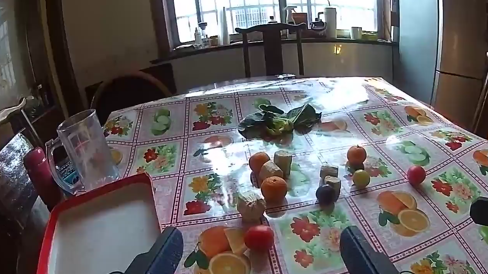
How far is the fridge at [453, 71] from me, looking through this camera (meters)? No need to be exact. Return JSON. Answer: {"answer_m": 1.07}
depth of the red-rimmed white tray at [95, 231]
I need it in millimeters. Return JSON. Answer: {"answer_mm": 295}
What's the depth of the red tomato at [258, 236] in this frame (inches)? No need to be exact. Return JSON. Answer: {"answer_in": 10}
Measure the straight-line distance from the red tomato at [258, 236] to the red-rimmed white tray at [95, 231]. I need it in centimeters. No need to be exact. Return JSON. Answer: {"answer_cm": 26}
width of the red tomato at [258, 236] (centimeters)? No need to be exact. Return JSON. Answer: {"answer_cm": 3}
